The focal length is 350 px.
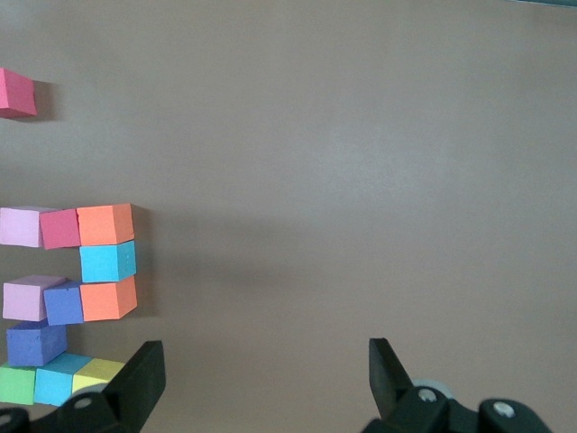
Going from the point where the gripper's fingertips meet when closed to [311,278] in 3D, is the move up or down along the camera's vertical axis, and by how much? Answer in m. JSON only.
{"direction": "down", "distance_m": 0.043}

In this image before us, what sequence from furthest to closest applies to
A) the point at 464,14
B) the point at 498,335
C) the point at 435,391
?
the point at 498,335
the point at 464,14
the point at 435,391

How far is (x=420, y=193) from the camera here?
577 millimetres

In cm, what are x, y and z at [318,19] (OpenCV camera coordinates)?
(4.6, -32.2, 56.2)

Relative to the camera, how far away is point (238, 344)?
612 millimetres

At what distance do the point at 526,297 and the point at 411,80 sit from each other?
41.0 cm

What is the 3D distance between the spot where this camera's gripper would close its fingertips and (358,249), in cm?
44.3

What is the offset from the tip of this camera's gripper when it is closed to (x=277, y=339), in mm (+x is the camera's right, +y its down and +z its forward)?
(-13, 153, 444)

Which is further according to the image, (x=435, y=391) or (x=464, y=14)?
(x=464, y=14)

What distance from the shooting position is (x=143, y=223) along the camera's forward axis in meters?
0.60

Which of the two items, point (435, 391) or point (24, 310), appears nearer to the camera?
point (435, 391)

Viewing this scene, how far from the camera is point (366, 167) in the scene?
57.7 centimetres

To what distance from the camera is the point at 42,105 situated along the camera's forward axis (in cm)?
59.3

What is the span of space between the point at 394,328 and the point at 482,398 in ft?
0.65

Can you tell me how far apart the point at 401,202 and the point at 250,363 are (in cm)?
38.2

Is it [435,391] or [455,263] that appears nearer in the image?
[435,391]

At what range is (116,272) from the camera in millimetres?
548

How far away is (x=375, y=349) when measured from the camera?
0.476 feet

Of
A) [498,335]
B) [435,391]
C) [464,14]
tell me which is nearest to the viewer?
[435,391]

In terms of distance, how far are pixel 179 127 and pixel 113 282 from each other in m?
0.27

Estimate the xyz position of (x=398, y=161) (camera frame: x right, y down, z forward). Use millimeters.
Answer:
(178, -94, 574)

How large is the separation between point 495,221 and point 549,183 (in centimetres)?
10.5

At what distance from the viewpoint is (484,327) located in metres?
0.59

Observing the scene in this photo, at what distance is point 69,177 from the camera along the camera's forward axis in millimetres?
601

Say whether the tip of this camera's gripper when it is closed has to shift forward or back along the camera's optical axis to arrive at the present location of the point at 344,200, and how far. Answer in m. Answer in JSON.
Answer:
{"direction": "forward", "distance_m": 0.420}

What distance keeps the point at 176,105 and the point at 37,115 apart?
245 mm

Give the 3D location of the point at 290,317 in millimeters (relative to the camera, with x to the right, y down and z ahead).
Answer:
(0, 173, 604)
